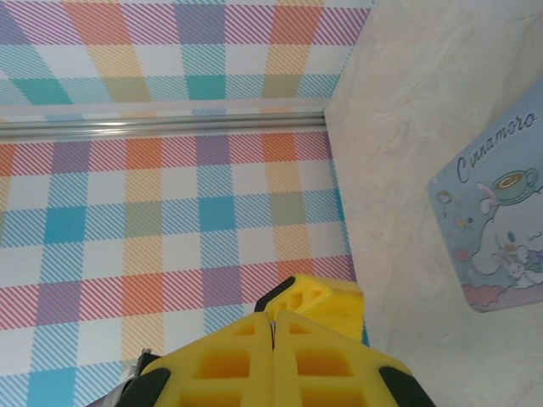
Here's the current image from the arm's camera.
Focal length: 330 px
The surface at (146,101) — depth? 79.8 cm
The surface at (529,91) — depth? 22.1 cm
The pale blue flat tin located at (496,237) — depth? 25.6 cm
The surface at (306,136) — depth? 92.2 cm
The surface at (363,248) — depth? 68.5 cm
